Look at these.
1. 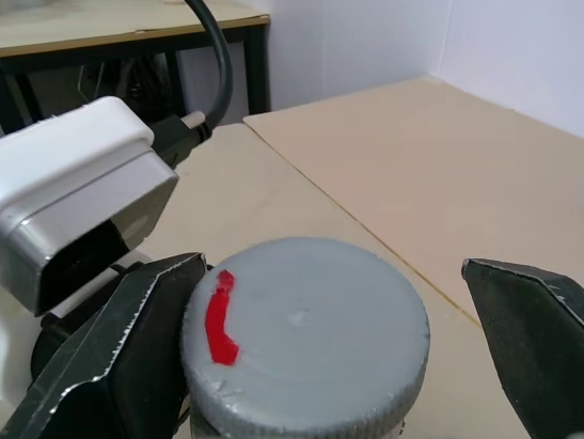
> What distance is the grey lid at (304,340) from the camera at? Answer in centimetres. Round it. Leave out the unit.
8
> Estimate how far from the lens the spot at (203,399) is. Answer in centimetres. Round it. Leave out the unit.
7
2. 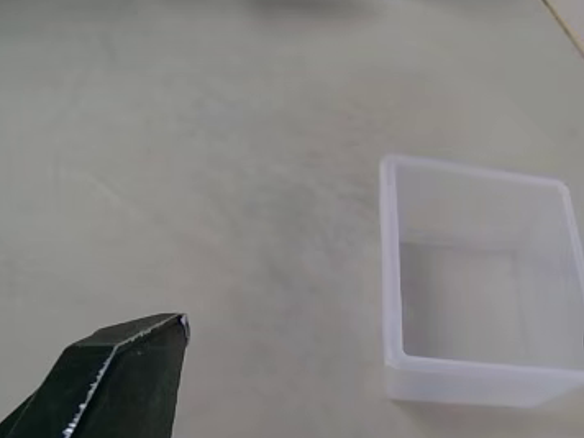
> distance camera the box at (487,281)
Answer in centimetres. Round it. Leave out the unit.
26
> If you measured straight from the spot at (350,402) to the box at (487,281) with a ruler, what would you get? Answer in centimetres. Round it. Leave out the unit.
8
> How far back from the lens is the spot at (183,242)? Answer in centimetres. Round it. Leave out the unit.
26
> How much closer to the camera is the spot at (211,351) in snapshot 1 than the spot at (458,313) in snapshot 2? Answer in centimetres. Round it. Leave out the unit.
18
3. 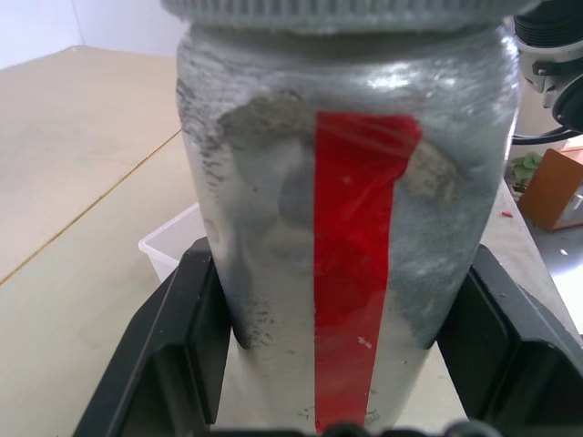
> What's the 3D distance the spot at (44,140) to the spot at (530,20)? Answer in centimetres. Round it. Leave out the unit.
45
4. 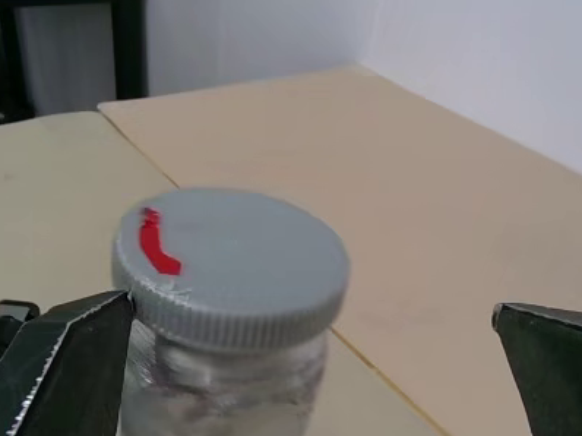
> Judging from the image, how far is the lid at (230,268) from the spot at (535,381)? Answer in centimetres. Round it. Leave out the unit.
5
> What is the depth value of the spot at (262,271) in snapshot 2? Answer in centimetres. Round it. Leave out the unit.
25
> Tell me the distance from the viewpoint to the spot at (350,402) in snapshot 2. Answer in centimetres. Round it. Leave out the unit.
22
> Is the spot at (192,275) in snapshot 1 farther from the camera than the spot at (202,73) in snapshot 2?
no
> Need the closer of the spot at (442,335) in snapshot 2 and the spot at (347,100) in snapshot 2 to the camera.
spot at (442,335) in snapshot 2
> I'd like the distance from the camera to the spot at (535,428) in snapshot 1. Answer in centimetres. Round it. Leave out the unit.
7
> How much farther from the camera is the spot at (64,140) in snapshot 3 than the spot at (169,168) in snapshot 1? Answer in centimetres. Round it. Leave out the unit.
28
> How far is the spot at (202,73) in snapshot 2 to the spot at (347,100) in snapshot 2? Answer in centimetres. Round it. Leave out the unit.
7
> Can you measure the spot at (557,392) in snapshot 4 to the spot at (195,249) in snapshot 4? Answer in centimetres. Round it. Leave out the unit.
7
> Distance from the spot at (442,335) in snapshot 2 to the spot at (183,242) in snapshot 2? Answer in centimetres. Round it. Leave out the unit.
11
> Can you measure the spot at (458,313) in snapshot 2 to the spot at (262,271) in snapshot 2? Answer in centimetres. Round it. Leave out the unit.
8
